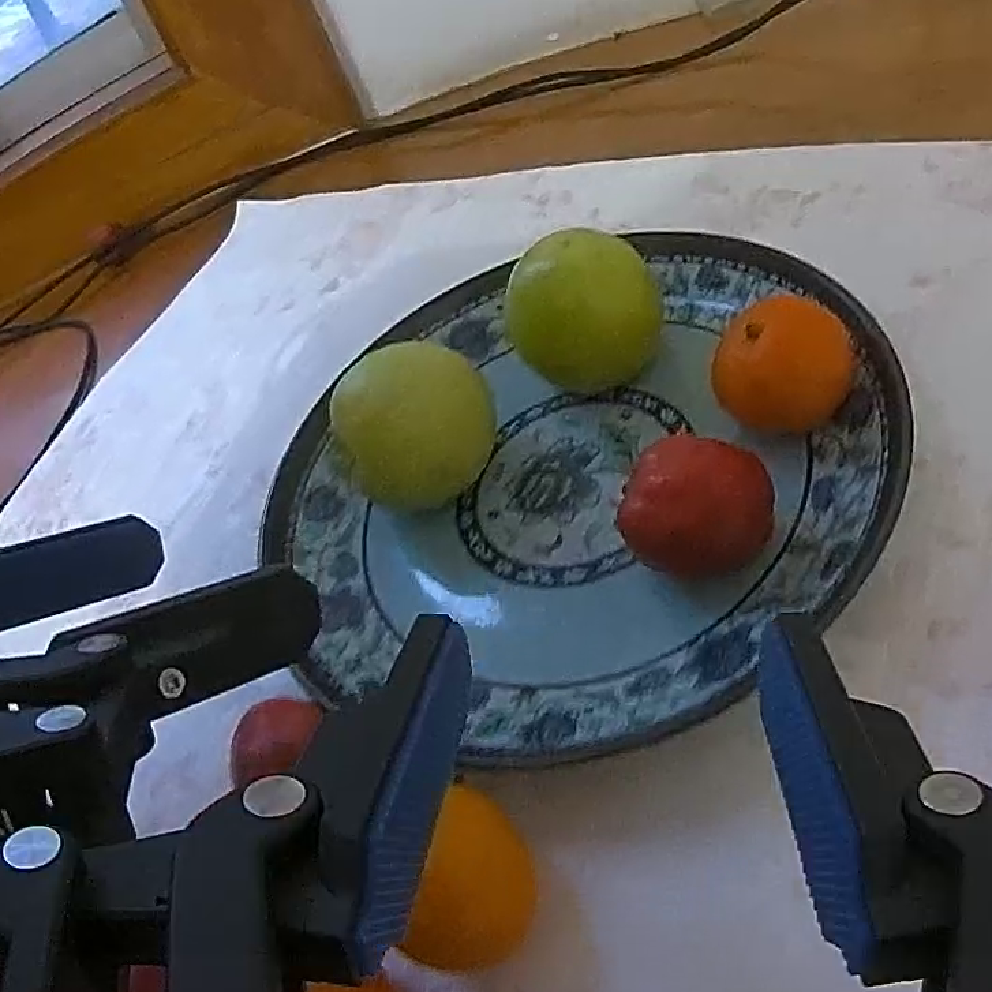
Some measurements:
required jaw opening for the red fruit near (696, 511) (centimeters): 3.3
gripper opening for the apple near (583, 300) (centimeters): 4.2
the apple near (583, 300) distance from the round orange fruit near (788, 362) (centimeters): 5.9
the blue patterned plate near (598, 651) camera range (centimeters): 18.5
